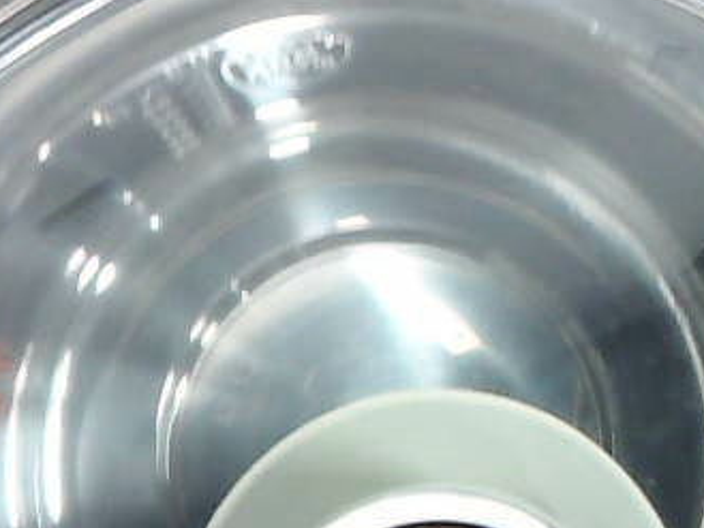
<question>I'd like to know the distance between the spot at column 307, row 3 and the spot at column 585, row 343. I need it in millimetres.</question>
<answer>146</answer>
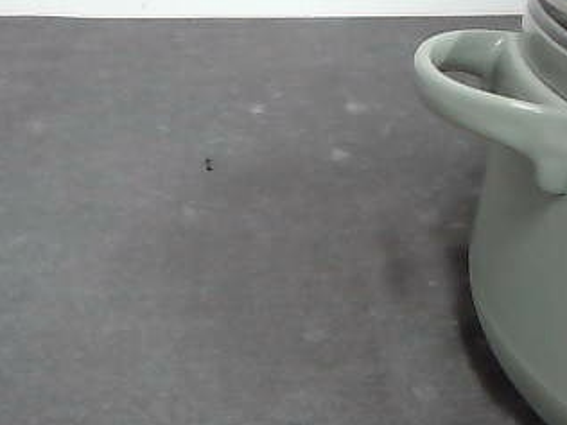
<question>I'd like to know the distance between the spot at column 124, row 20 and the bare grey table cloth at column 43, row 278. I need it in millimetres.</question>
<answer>399</answer>
